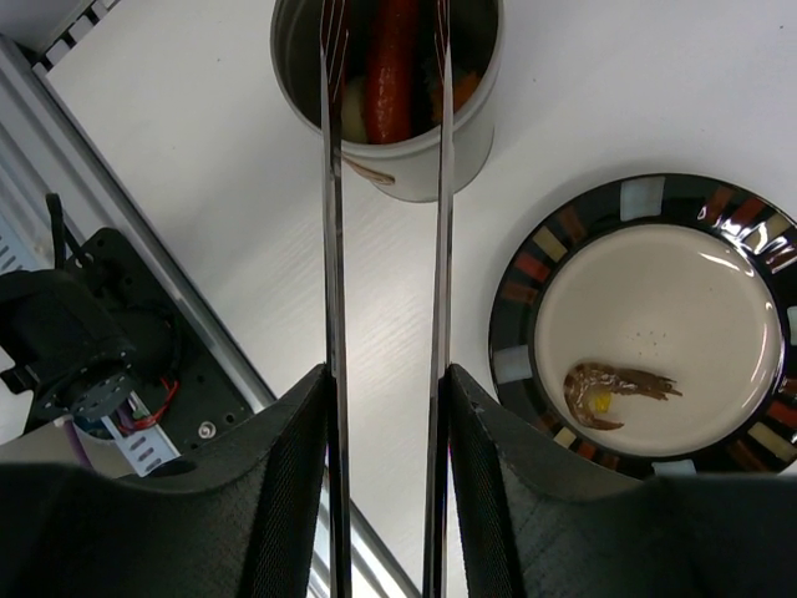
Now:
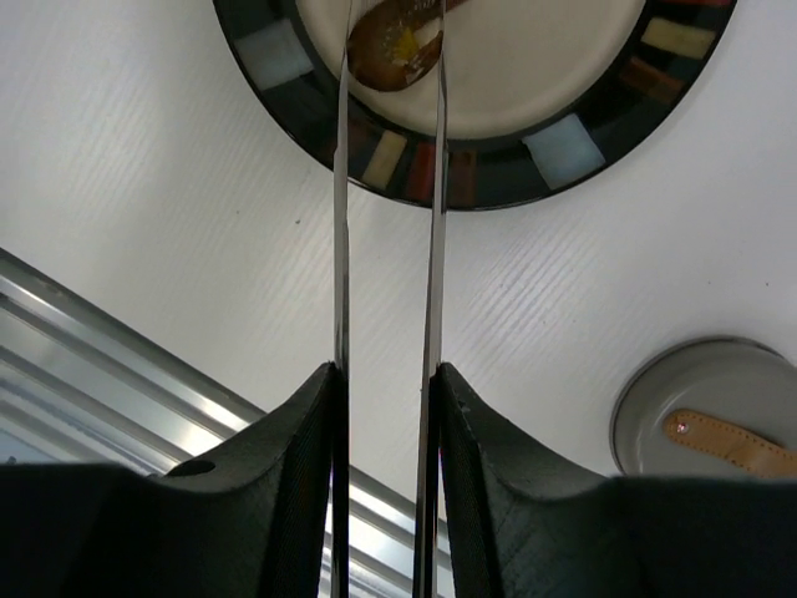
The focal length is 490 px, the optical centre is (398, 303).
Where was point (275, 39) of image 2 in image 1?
[516, 355]
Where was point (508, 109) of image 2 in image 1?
[646, 439]
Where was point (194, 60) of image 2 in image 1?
[453, 336]
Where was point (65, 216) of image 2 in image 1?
hidden
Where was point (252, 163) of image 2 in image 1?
hidden
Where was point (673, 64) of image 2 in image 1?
[764, 456]
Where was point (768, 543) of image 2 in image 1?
on the gripper
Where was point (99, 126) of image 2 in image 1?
[375, 350]
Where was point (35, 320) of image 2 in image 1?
hidden
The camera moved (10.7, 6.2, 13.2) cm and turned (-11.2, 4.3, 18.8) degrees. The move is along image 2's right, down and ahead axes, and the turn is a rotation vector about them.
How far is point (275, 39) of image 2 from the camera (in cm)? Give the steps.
Match in image 1: (516, 355)
Lens distortion: small
Without the rotation = (516, 355) rotated by (11.2, -4.3, -18.8) degrees = (474, 226)
Disparity in x = 474 − 275 = 199 px
Pixels from centre = 474 − 398 = 76 px
Depth = (focal length × move right − pixels from centre × move ahead) / disparity = (490 × 10.7 − 76 × 13.2) / 199 = (5243 − 1003.2) / 199 = 4239.8 / 199 = 21.3 cm
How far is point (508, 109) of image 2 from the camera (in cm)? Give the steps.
Match in image 1: (646, 439)
Lens distortion: small
Without the rotation = (646, 439) rotated by (11.2, -4.3, -18.8) degrees = (611, 263)
Disparity in y = 263 − 109 = 154 px
Pixels from centre = 263 − 303 = -40 px
Depth = (focal length × move down − pixels from centre × move ahead) / disparity = (490 × 6.2 − (-40) × 13.2) / 154 = (3038 − (-528)) / 154 = 3566 / 154 = 23.2 cm
